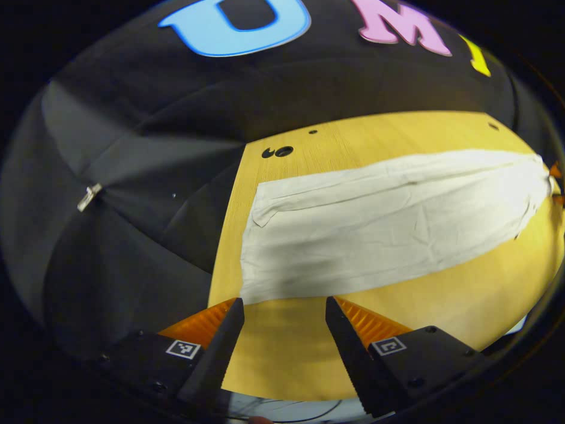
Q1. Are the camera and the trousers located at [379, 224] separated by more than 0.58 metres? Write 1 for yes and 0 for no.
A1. 0

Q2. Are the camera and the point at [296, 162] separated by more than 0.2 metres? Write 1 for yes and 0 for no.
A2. 1

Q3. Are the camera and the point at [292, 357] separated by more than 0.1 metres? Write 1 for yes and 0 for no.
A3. 1

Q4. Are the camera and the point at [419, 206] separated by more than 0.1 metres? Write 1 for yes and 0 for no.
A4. 1

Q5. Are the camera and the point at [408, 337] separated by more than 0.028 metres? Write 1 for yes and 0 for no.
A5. 1

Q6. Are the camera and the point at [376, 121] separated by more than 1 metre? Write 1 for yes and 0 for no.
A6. 0

